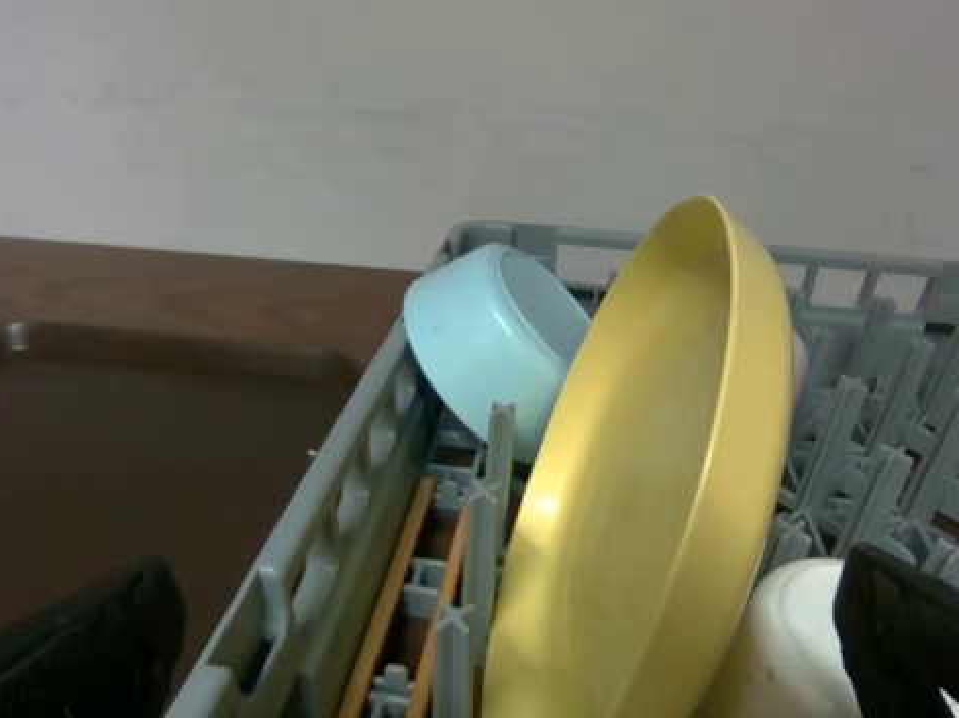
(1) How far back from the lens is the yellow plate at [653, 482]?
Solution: 0.231 metres
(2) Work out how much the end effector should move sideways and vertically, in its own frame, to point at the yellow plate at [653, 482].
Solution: right 0.054 metres, down 0.062 metres
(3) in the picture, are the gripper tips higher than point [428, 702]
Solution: yes
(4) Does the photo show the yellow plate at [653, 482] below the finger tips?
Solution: no
